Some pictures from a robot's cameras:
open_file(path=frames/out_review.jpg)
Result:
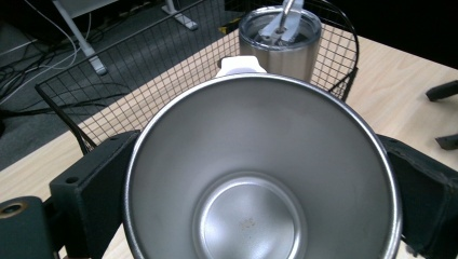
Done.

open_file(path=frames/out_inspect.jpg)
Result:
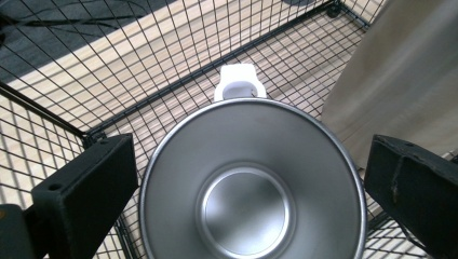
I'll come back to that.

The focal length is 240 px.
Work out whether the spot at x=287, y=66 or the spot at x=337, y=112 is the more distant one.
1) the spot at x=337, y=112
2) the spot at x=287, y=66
2
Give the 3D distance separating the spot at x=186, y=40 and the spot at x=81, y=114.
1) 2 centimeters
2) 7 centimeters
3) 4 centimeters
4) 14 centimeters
4
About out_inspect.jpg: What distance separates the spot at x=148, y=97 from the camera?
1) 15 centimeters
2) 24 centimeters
2
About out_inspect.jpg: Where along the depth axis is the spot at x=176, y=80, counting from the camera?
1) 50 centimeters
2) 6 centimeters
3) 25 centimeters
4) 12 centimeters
3
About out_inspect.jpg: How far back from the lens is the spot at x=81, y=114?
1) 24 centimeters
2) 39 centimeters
1
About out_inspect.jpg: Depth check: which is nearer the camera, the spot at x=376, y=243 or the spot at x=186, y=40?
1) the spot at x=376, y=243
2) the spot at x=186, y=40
1
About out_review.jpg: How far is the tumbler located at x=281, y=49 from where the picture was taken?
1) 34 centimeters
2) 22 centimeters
2
